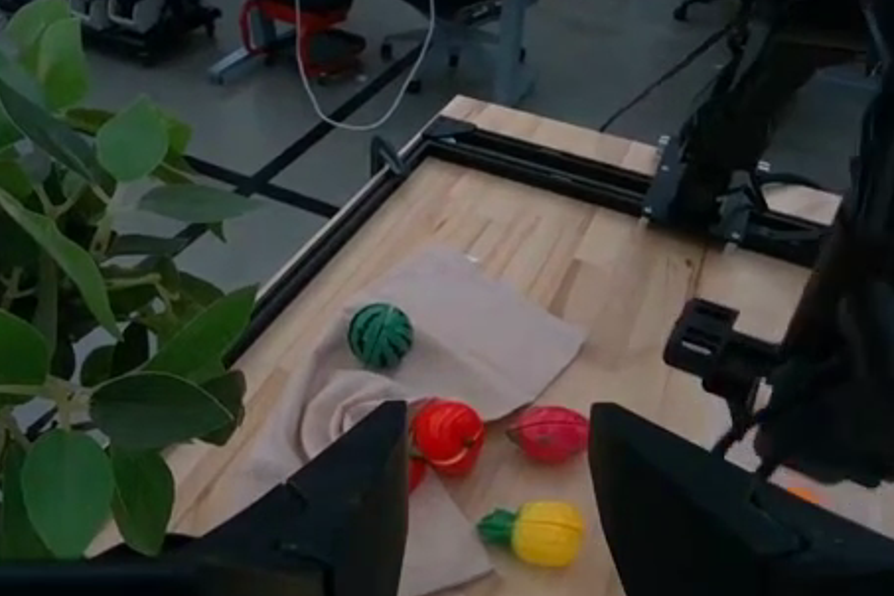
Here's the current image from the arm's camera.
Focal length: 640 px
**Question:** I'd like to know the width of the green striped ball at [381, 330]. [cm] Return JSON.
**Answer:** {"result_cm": 5.9}

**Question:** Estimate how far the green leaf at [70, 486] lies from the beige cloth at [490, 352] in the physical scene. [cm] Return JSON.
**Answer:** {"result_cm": 51.1}

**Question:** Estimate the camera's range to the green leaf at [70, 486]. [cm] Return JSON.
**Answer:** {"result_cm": 15.1}

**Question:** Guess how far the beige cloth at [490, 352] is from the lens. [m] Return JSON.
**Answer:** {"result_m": 0.644}

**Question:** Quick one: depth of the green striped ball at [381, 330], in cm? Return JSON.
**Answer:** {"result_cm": 59.5}

